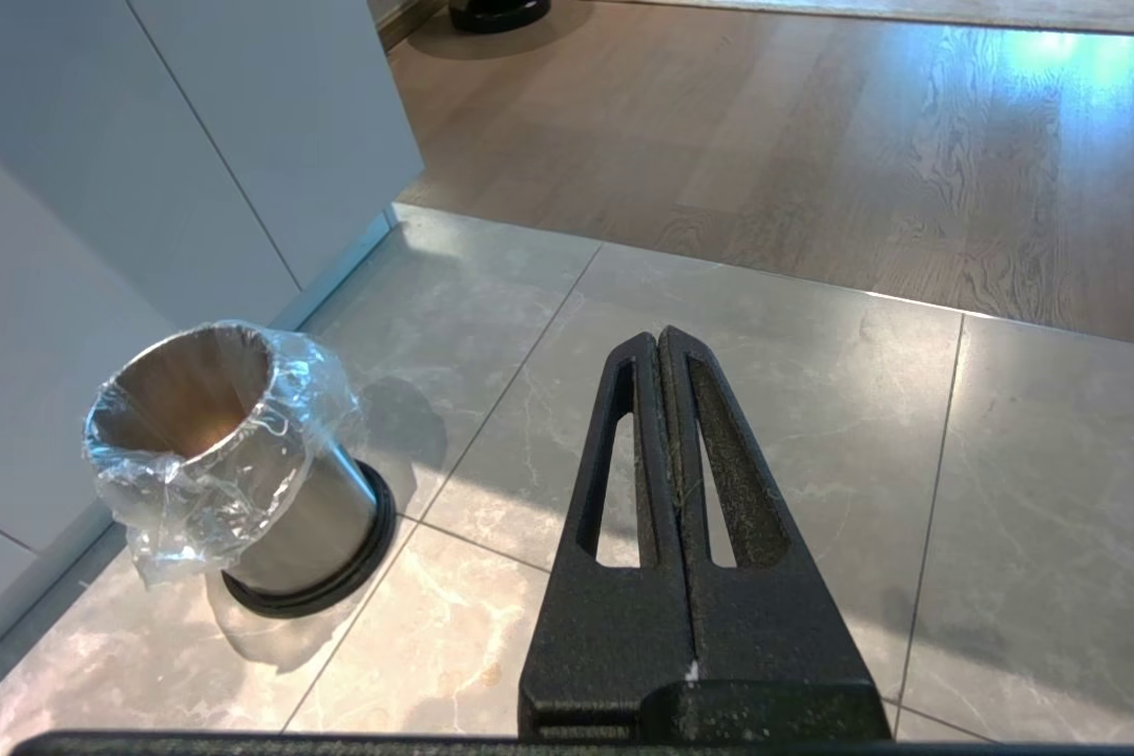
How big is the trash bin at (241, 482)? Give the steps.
True size ~ 34.9 cm
Opposite edges: (185, 332), (291, 615)
Size in pixels = sqrt((291 - 185)**2 + (615 - 332)**2) = 302 px
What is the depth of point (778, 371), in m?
0.956
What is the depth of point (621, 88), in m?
1.516
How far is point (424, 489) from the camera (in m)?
0.898
